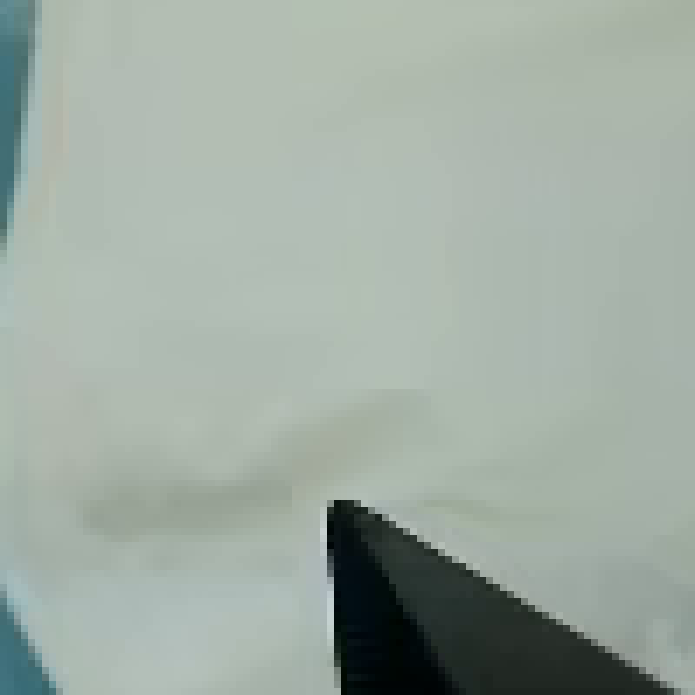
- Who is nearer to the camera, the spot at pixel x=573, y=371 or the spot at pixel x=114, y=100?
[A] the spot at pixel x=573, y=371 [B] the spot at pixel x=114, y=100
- [B]
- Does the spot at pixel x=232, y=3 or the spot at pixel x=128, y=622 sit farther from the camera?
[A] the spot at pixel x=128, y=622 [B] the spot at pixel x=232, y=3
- [A]
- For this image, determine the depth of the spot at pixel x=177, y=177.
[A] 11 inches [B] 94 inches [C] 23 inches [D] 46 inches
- [A]
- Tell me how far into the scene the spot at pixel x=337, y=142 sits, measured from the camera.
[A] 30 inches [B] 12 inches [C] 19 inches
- [B]
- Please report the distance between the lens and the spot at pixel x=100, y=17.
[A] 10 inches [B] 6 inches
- [A]
